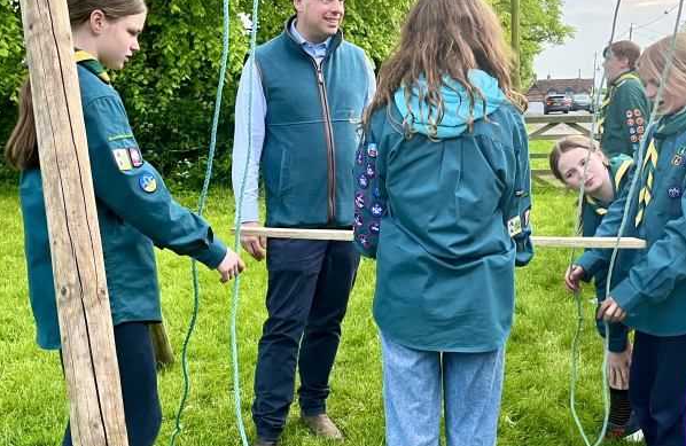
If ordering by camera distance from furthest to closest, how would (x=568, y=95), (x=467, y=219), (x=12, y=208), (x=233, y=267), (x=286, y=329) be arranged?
1. (x=568, y=95)
2. (x=12, y=208)
3. (x=286, y=329)
4. (x=233, y=267)
5. (x=467, y=219)

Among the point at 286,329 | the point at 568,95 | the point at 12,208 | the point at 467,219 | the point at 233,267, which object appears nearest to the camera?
the point at 467,219

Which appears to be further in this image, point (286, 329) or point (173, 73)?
point (173, 73)

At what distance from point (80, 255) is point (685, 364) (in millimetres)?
2004

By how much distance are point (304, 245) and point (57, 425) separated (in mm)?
1656

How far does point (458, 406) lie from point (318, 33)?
177cm

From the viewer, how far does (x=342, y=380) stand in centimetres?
423

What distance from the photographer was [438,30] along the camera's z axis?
1993 millimetres

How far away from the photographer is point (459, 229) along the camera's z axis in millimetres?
1941

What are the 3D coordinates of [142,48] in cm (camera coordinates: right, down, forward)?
(-295, -258, 1085)

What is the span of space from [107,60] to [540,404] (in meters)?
2.79

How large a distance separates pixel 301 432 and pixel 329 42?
6.07 ft

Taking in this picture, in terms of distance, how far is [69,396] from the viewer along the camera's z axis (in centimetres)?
189

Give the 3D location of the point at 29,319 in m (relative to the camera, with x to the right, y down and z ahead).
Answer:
(-2.24, 0.69, 5.33)

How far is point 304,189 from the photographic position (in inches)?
126

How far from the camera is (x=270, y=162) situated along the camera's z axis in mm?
3235

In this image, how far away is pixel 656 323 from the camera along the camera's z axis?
2.50 metres

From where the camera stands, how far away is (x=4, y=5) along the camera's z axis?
31.5 ft

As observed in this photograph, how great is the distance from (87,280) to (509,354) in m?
3.27

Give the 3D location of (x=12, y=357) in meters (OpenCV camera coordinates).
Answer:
(-2.05, 0.83, 4.63)

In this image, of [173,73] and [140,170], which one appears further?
[173,73]

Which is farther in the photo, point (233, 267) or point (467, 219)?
point (233, 267)

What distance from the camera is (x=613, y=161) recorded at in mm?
3057
